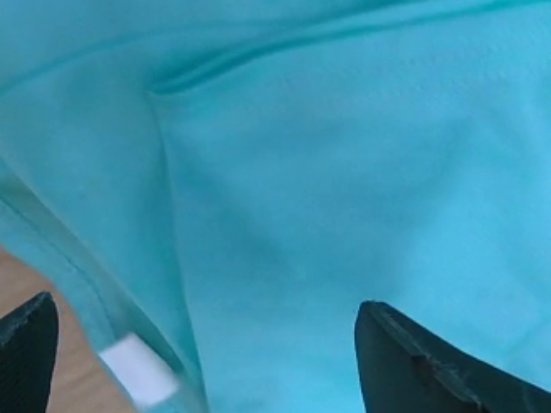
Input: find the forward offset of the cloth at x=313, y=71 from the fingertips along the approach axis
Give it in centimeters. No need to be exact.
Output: around 7 centimeters
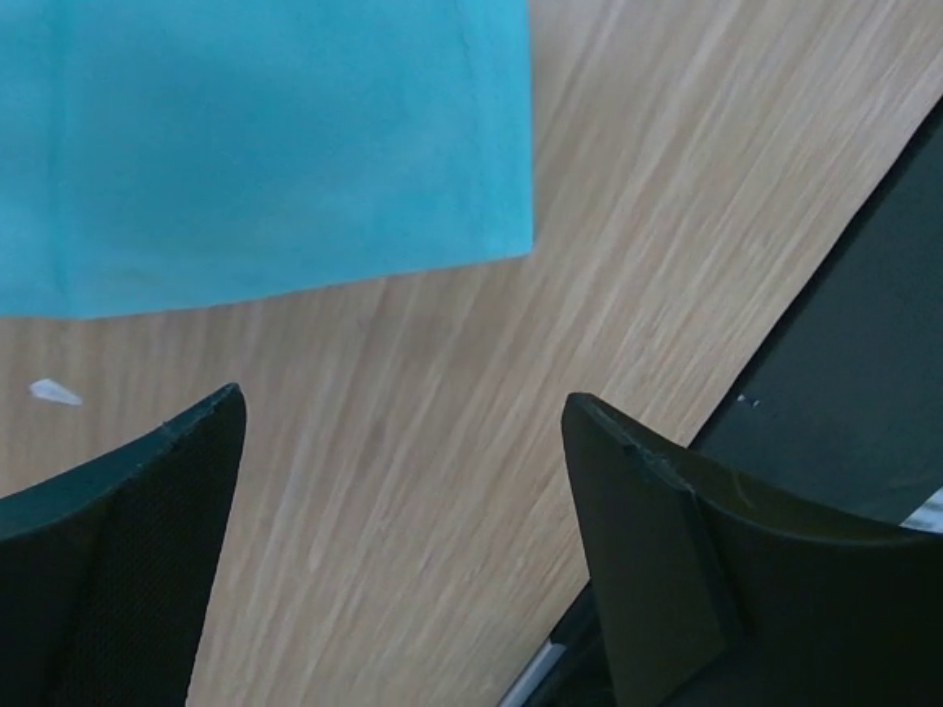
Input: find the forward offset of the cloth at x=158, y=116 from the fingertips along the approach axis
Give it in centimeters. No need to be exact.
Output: around 6 centimeters
